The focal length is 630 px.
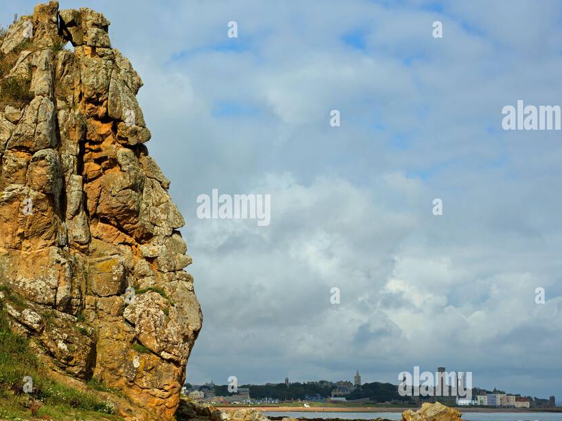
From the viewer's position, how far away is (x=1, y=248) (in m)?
21.1

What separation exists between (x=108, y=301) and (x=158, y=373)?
3.27 meters

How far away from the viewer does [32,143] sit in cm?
2227

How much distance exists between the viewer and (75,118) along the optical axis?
24557 millimetres

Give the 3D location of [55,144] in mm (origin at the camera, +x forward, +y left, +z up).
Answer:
(23346, 8487, 2498)

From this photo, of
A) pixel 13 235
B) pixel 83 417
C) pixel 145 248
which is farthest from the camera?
pixel 145 248

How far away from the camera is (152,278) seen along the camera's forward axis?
2419 centimetres

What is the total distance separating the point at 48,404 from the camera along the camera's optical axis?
54.4 feet

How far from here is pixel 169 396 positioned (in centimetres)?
2163

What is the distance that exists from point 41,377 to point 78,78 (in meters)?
13.0

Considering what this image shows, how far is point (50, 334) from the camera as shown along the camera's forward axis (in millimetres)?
19768

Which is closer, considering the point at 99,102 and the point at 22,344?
the point at 22,344

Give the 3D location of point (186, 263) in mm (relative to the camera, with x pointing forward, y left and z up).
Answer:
(25226, 3841, -2126)

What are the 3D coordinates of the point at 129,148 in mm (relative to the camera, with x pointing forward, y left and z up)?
(26180, 6355, 2600)

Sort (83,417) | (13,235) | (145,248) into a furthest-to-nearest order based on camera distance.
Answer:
(145,248) > (13,235) > (83,417)

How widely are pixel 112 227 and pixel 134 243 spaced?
1.11 metres

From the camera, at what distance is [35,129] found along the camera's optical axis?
22.4 metres

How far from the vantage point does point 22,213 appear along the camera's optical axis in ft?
70.0

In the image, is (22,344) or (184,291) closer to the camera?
(22,344)

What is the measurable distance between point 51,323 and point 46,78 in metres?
9.61

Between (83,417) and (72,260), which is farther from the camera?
(72,260)

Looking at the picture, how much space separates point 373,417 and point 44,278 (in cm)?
4489

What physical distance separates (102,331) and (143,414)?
3403 millimetres
